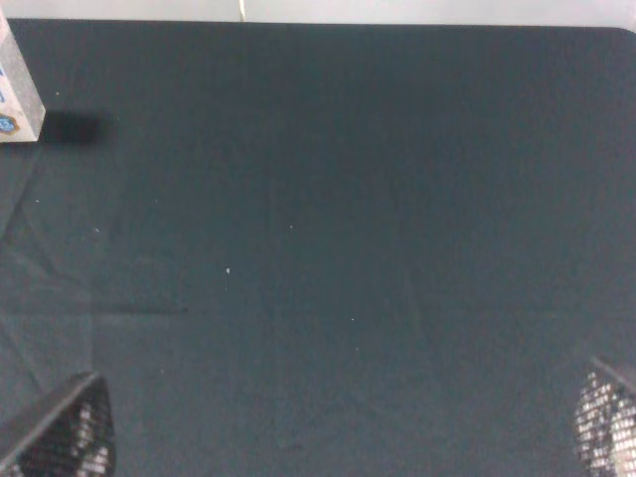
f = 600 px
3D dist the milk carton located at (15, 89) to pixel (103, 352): 9 inches
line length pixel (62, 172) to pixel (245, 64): 8 inches
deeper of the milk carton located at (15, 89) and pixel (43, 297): the milk carton located at (15, 89)
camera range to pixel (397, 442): 14 inches
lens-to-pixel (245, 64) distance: 24 inches
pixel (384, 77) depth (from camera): 24 inches
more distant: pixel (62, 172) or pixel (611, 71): pixel (611, 71)
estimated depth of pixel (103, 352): 16 inches
